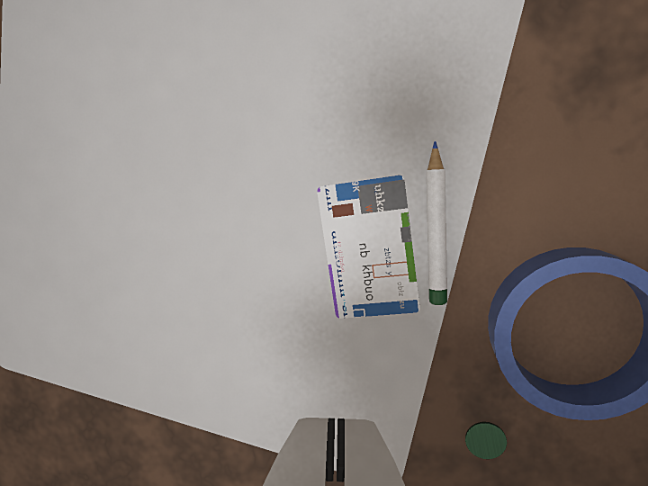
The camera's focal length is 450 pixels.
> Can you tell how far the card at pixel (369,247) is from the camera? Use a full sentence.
The card at pixel (369,247) appears at a camera distance of 0.283 meters.
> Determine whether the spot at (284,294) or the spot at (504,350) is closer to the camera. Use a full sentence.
Of the spot at (504,350) and the spot at (284,294), the one nearer the lens is the spot at (504,350).
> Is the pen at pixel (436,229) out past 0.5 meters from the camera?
No
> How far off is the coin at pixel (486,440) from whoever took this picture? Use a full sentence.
The coin at pixel (486,440) appears at a camera distance of 0.289 meters.
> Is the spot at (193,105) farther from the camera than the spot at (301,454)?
Yes
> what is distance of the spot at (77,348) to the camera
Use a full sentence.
Judging by eye, the spot at (77,348) is 0.342 meters from the camera.
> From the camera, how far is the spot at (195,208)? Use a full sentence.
The camera is separated from the spot at (195,208) by 0.302 meters.
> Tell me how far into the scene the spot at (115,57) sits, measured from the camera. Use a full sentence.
Measured from the camera, the spot at (115,57) is 0.295 meters away.
